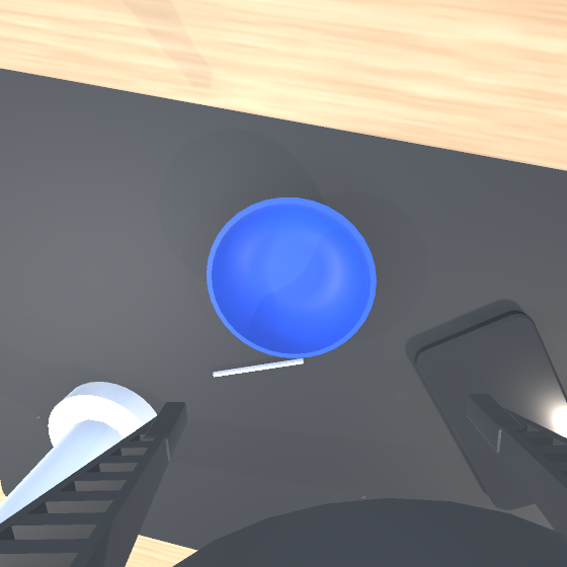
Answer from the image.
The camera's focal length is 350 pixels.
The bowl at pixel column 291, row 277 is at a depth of 8.9 inches.
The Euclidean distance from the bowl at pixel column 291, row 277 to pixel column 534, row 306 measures 5.9 inches.
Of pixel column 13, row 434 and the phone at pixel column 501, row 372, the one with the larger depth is pixel column 13, row 434.
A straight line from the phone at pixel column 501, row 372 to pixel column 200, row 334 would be 8.0 inches long.
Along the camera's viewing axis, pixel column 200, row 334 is 10.1 inches out.
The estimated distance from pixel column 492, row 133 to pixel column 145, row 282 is 9.1 inches.
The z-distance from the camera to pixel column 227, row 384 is 10.5 inches.
